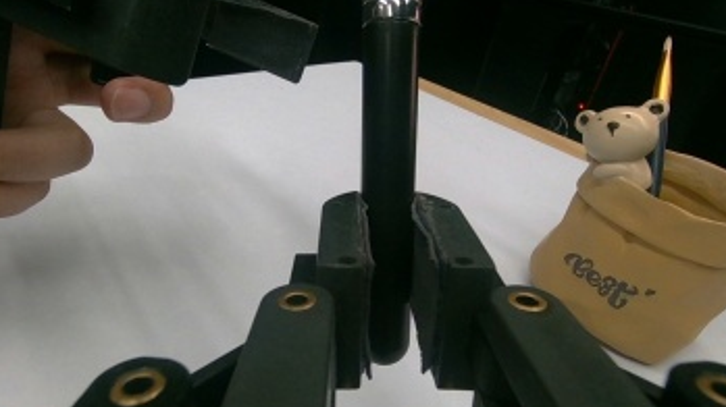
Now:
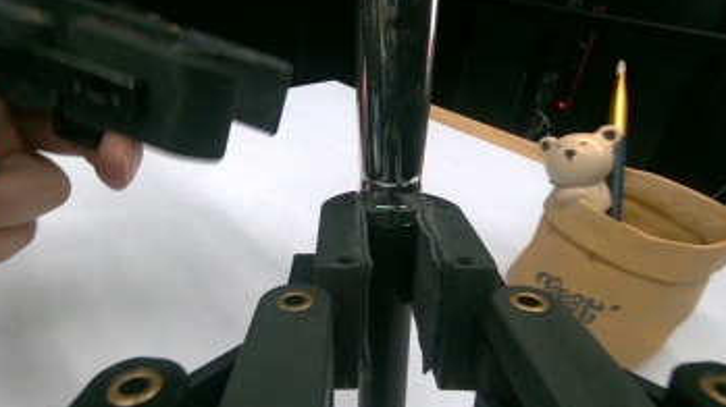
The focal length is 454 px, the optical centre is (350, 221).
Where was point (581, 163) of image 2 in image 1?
[624, 136]
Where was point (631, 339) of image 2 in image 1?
[664, 327]
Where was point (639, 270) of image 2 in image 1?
[680, 253]
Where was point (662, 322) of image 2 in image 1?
[699, 311]
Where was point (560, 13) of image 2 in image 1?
[588, 9]
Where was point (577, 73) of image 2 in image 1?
[599, 74]
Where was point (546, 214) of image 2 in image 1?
[579, 193]
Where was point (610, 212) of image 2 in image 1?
[650, 191]
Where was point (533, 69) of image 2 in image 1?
[554, 68]
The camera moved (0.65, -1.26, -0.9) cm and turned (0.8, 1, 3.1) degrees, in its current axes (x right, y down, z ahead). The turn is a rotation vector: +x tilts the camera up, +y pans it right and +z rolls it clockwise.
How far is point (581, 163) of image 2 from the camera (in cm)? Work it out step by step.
Match in image 1: (624, 136)
Lens distortion: small
With the camera's turn undone = (624, 136) rotated by (-0.8, -1, -3.1) degrees = (608, 129)
Disparity in y = 129 - 163 = -34 px
Pixels from centre = 129 - 221 = -92 px
Depth = (focal length * move down - pixels from centre * move ahead) / disparity = (454 * (-1.26) - (-92) * (-0.9)) / (-34) = (-572.04 - 82.8) / (-34) = -654.84 / (-34) = 19.3 cm
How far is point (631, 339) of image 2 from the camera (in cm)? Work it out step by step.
Match in image 1: (664, 327)
Lens distortion: small
With the camera's turn undone = (664, 327) rotated by (-0.8, -1, -3.1) degrees = (659, 316)
Disparity in x = 659 - 631 = 28 px
Pixels from centre = 659 - 350 = 309 px
Depth = (focal length * move right - pixels from centre * move ahead) / disparity = (454 * 0.65 - 309 * (-0.9)) / 28 = (295.1 - (-278.1)) / 28 = 573.2 / 28 = 20.5 cm
